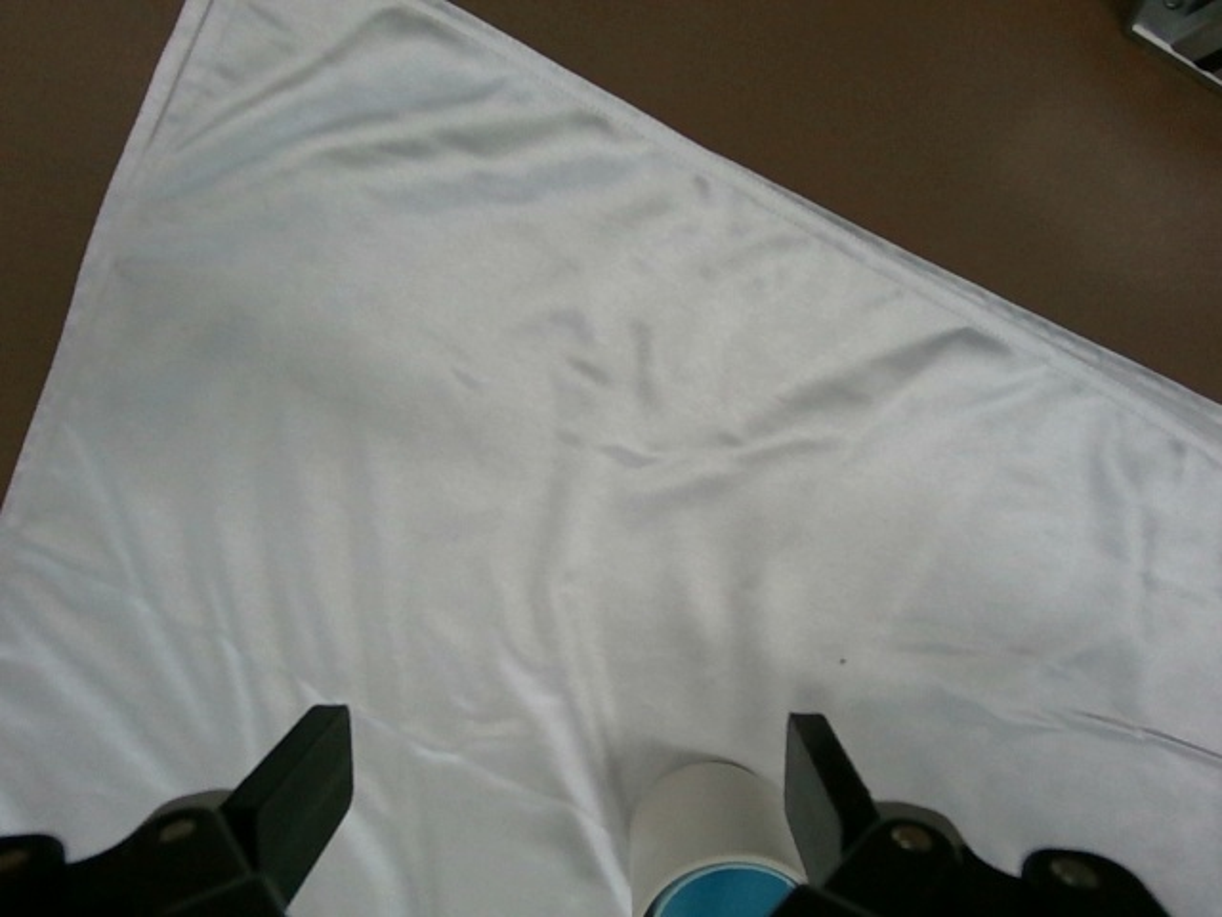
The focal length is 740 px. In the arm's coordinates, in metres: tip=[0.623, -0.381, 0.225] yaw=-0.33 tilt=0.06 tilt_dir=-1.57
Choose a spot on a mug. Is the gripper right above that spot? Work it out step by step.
Mug: pixel (715, 816)
Where the gripper would land: (589, 524)
Gap right in the image ~ 0.060 m
Gap up in the image ~ -0.140 m
Image right, in the arm's axes = (cos(yaw), sin(yaw)) = (cos(-0.33), sin(-0.33)) = (0.946, -0.324)
Image up, in the arm's axes = (-sin(yaw), cos(yaw)) = (0.324, 0.946)
Move = gap right * image right + gap up * image up = 0.060 * (0.946, -0.324) + (-0.140) * (0.324, 0.946) = (0.011, -0.152) m
New position = tip + move = (0.623, -0.381) + (0.011, -0.152) = (0.634, -0.533) m
Distance to move = sqrt(0.011**2 + (-0.152)**2) = 0.152 m
Lined up (within 0.02 m)? 0.152 >= 0.02, so no
